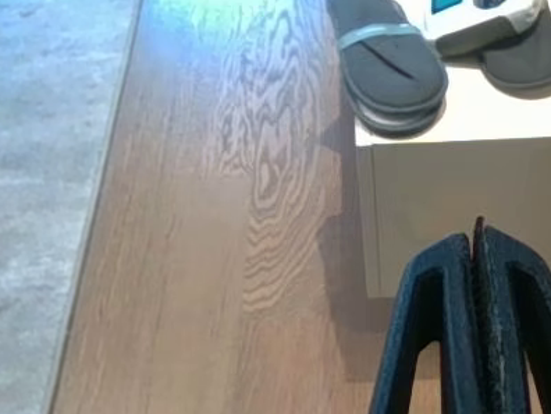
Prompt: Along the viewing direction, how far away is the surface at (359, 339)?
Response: The camera is 136.4 cm from the surface at (359, 339).

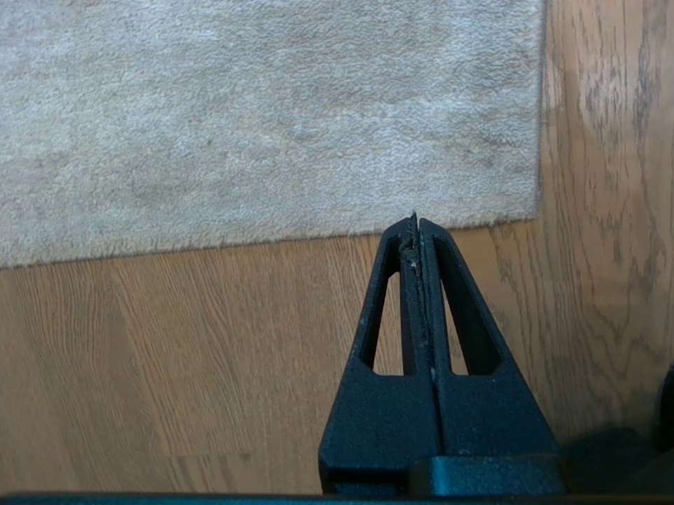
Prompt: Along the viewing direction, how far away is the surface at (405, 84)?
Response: The camera is 45.0 cm from the surface at (405, 84).

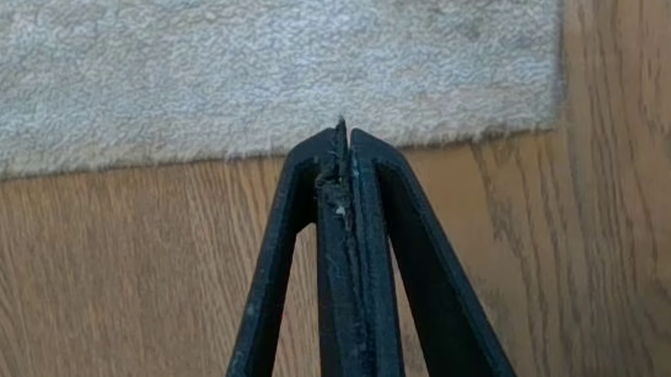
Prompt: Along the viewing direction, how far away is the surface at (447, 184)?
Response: The camera is 51.7 cm from the surface at (447, 184).

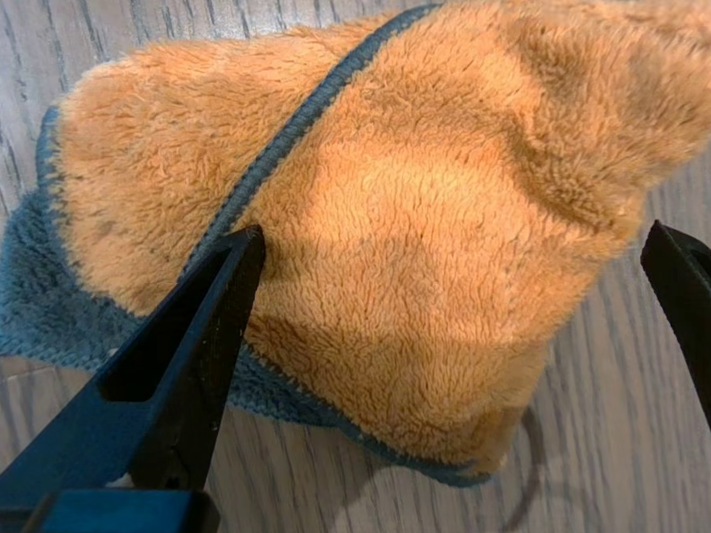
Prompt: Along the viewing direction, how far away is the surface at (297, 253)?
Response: The camera is 12.8 cm from the surface at (297, 253).

